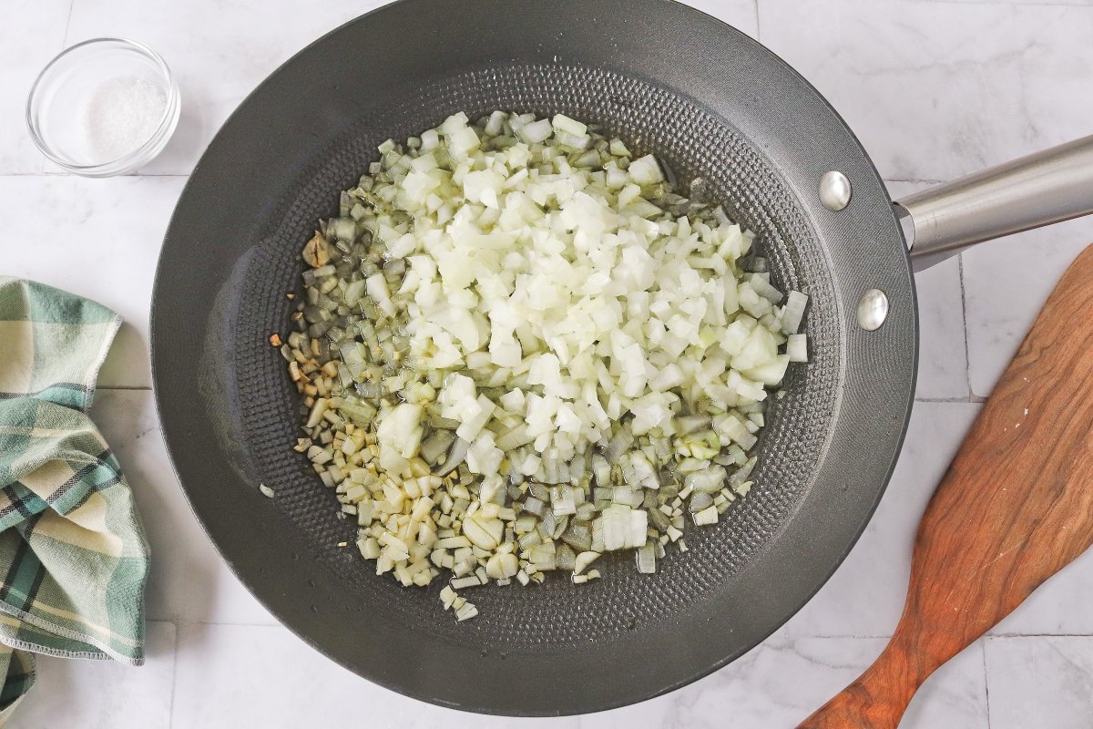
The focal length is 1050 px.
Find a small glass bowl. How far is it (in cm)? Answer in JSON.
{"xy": [78, 92], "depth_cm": 43.0}
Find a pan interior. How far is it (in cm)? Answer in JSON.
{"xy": [689, 162], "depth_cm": 40.5}
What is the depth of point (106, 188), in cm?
42.5
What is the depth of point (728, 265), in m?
0.391
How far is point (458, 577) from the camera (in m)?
0.383
